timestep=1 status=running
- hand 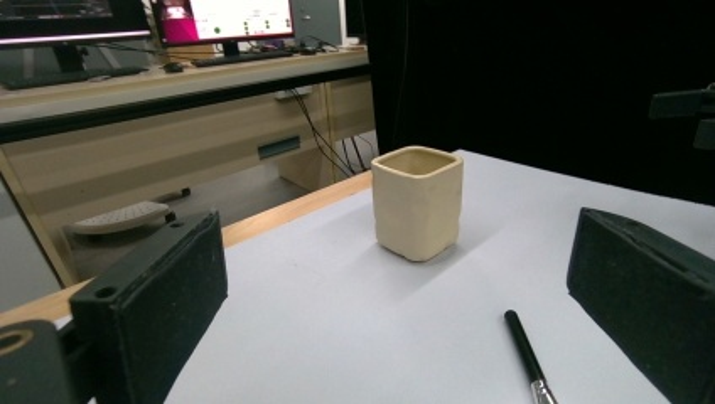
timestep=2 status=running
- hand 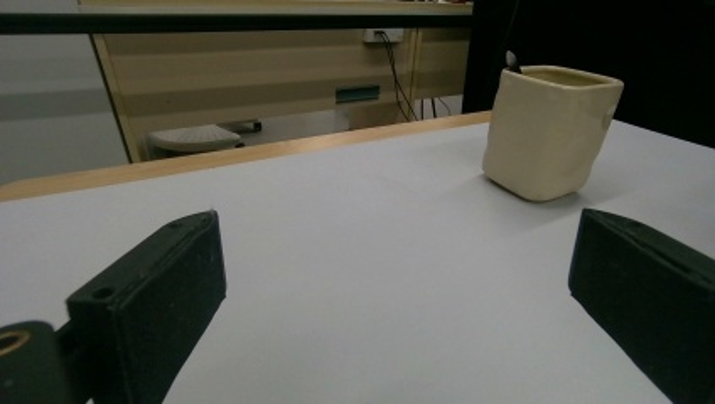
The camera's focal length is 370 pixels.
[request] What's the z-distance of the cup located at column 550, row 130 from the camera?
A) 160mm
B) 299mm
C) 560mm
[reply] B
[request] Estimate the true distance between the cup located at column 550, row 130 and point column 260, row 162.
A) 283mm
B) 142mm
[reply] A
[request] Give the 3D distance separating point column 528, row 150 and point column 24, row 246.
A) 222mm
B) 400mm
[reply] B
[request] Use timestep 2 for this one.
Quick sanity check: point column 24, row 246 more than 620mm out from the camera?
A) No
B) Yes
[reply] A
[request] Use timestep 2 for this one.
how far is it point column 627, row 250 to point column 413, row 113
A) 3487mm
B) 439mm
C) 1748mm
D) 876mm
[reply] C
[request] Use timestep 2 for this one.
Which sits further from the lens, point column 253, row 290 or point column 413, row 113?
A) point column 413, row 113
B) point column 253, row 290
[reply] A
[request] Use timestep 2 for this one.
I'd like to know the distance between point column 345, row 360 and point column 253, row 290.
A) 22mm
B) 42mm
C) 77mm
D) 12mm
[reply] C
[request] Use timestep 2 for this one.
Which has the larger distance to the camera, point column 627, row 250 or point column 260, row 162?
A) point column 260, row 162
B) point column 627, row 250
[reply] A
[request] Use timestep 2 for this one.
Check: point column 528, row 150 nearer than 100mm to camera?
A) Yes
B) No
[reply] B
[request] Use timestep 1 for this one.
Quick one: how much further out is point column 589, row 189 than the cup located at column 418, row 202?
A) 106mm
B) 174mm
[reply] B
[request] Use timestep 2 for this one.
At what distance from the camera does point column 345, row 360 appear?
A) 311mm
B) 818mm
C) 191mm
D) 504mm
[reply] C
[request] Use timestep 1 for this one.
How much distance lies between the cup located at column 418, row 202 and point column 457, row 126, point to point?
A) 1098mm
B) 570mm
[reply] A
